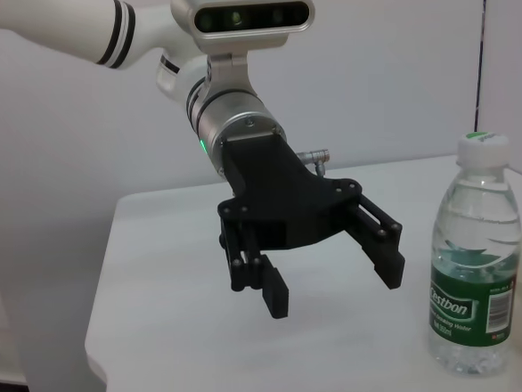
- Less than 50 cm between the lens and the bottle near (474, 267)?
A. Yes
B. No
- A.
